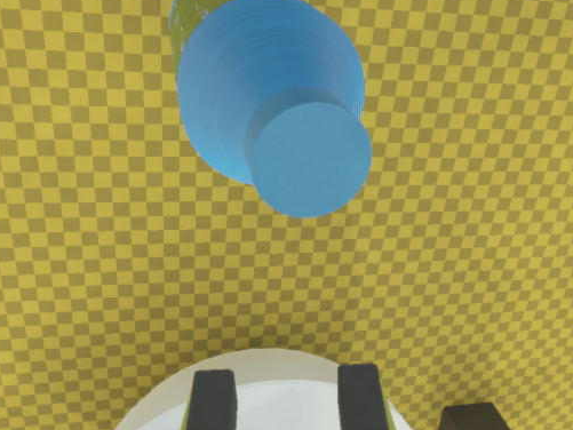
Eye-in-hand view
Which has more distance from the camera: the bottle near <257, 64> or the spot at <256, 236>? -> The spot at <256, 236>
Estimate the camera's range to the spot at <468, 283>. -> 39.3 cm
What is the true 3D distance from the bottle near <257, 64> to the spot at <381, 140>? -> 18.2 cm
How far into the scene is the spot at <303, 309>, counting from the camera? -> 37.6 cm
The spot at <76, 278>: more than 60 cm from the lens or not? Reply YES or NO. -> NO
